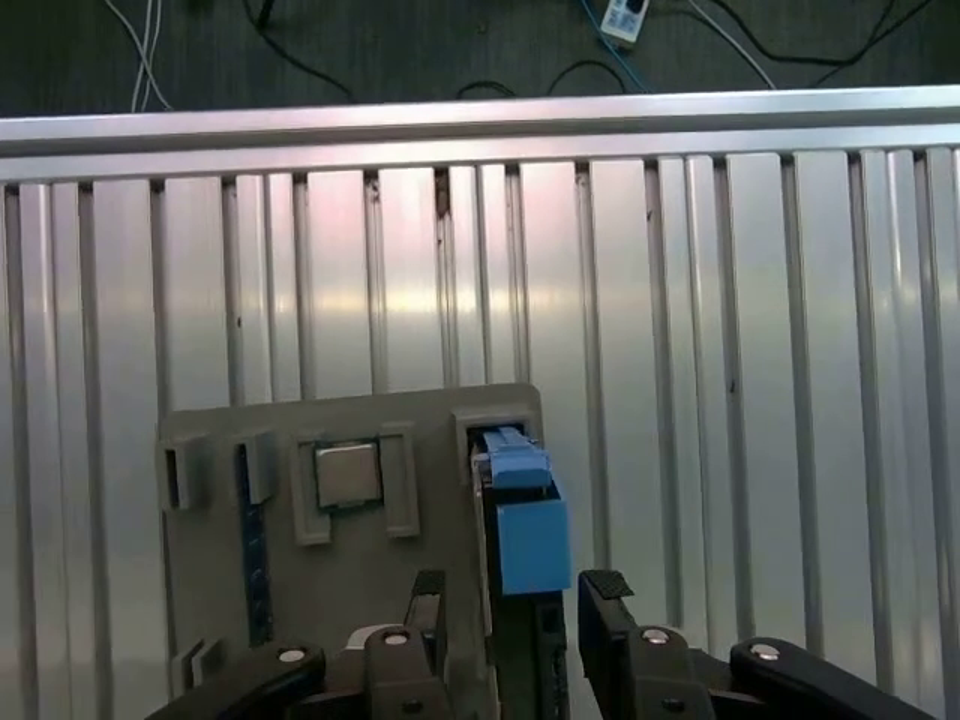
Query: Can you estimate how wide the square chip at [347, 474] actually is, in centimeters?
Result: Roughly 3.3 centimeters.
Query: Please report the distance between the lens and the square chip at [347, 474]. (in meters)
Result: Roughly 0.313 meters.
